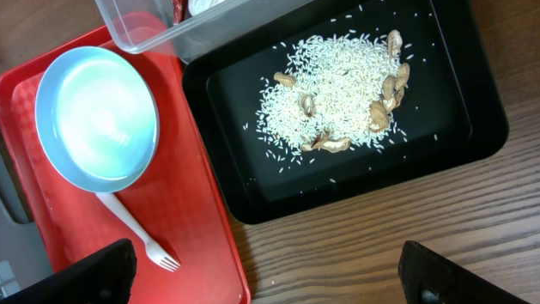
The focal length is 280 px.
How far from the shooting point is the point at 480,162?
27.7 cm

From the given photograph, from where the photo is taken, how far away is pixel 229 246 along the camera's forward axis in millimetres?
353

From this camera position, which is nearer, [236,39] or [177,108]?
[236,39]

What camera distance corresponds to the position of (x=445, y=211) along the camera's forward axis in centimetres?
29.2

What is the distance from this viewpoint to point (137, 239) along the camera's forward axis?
0.382m

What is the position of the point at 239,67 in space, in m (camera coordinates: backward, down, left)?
(-0.315, -0.096, 0.035)

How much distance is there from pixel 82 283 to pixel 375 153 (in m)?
0.279

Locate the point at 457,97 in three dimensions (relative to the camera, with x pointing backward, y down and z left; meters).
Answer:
(-0.271, -0.053, -0.183)

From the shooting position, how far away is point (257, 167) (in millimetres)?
328

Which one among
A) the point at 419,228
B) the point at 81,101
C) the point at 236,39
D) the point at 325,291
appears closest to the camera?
the point at 236,39

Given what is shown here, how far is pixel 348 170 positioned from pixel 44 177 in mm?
431

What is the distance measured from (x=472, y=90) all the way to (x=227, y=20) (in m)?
0.229

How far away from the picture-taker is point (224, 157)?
322 millimetres

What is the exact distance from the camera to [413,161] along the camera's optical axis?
0.288 metres

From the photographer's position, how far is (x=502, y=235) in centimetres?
28.3

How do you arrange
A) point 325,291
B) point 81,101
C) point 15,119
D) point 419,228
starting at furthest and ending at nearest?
1. point 15,119
2. point 81,101
3. point 325,291
4. point 419,228

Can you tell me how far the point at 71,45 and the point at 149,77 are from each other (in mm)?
111

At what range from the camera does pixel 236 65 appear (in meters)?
0.315

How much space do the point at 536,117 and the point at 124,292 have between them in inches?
13.83

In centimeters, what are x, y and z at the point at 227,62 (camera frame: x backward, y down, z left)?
(-31.0, -10.0, 4.8)

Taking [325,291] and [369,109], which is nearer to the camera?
[369,109]

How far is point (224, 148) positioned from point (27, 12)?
337 mm

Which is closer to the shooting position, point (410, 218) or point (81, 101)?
point (410, 218)
